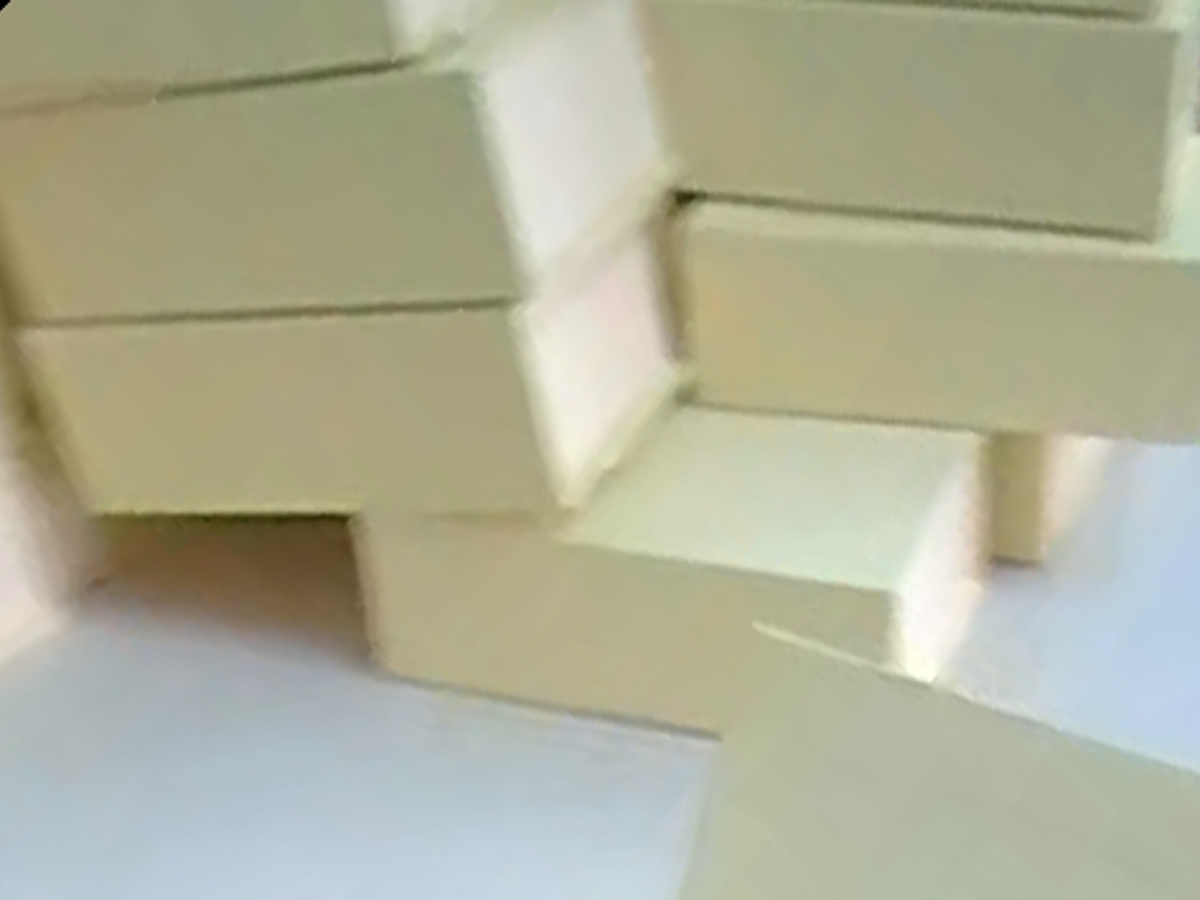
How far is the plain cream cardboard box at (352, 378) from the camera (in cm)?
54.3
